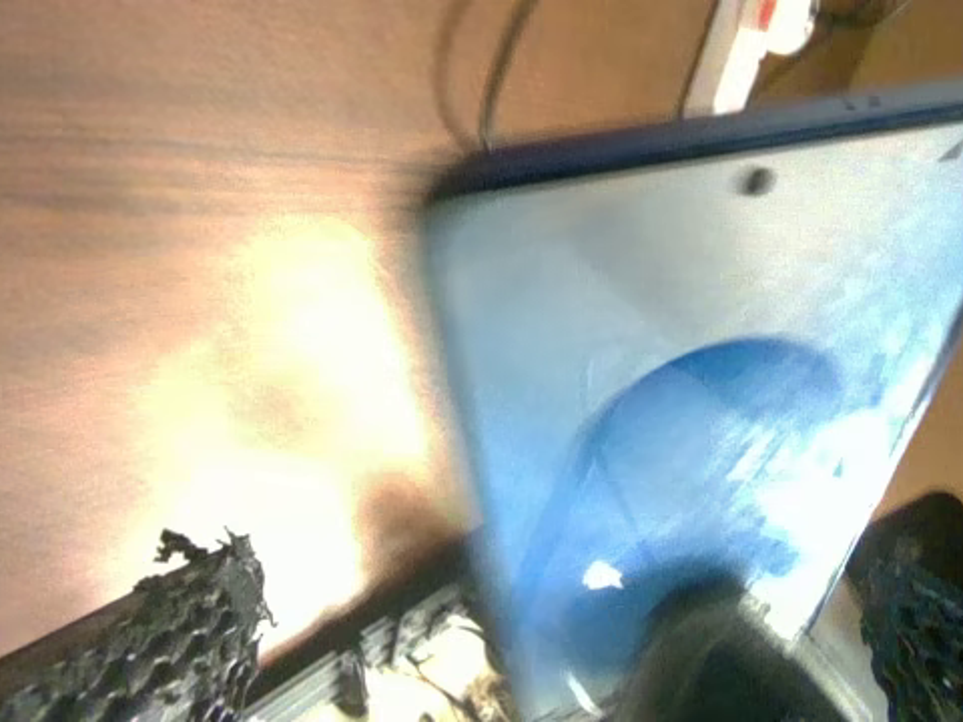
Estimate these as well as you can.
lateral correction for the phone	right
wrist image vertical delta from the gripper's centerline to the phone	0.9cm up
TCP to the phone along tool axis	2.1cm
